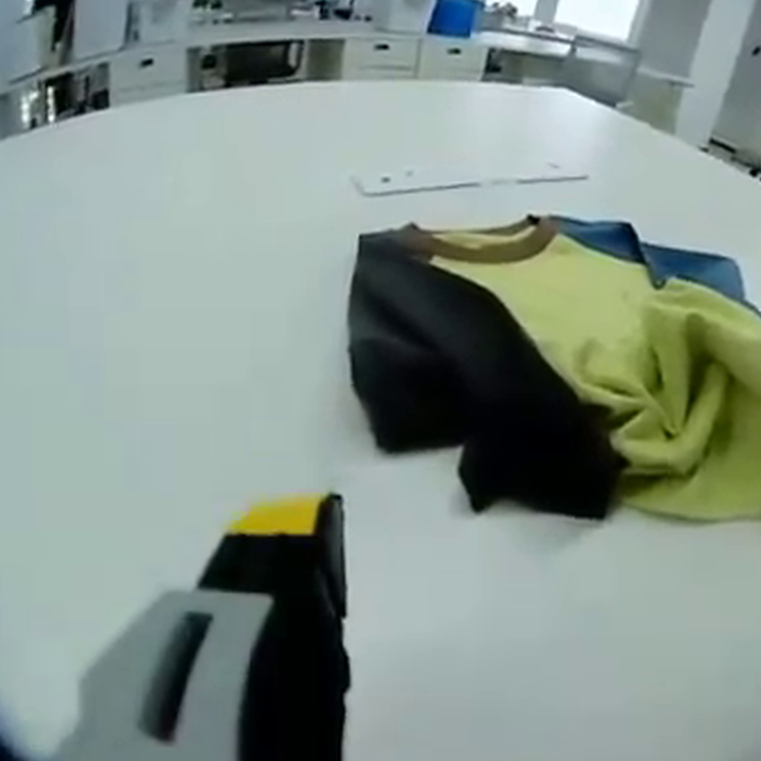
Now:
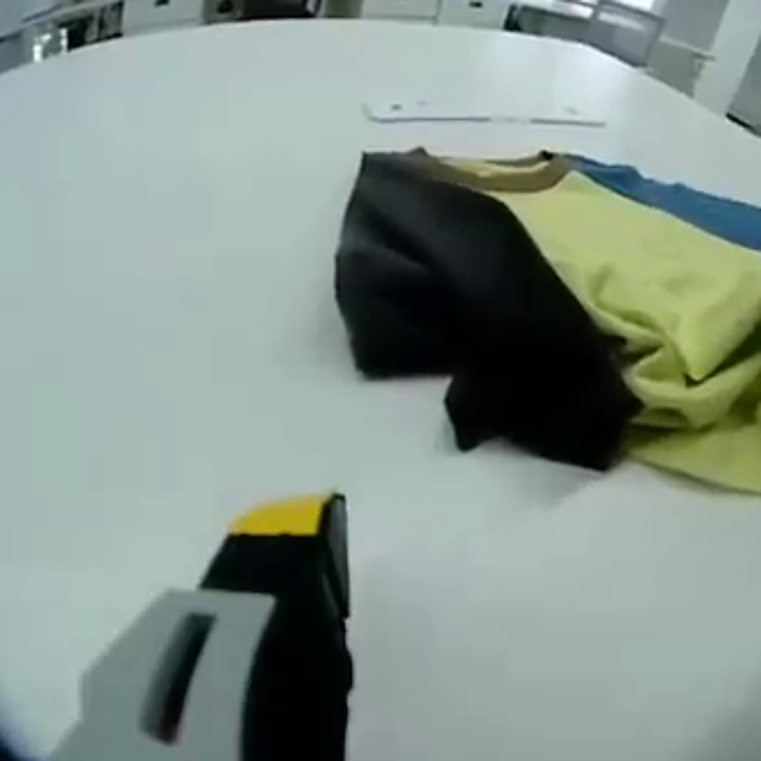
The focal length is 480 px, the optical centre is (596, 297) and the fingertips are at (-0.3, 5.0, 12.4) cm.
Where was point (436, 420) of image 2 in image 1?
[451, 487]
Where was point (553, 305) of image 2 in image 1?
[541, 381]
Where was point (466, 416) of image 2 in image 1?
[477, 482]
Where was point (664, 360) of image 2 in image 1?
[645, 421]
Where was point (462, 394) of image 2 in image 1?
[471, 462]
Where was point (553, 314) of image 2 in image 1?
[542, 389]
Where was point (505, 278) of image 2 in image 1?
[498, 357]
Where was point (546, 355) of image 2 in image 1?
[541, 427]
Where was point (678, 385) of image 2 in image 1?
[659, 441]
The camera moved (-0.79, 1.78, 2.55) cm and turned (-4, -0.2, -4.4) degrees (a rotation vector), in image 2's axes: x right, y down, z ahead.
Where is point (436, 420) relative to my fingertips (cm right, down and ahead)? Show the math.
Match in image 1: (451, 487)
Lens distortion: too large to triangulate
Depth: about 18.2 cm
Right of the camera: about -6.5 cm
Down from the camera: about 5.0 cm
From the fingertips = (right, down, depth) - fingertips = (-6.5, 5.0, 18.2) - (-0.3, 5.0, 12.4) = (-6.2, 0.0, 5.8) cm
Between the fingers? no
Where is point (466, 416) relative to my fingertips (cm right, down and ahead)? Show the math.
Match in image 1: (477, 482)
Lens distortion: too large to triangulate
Depth: about 17.8 cm
Right of the camera: about -5.1 cm
Down from the camera: about 4.7 cm
From the fingertips = (right, down, depth) - fingertips = (-5.1, 4.7, 17.8) - (-0.3, 5.0, 12.4) = (-4.8, -0.3, 5.4) cm
Between the fingers? no
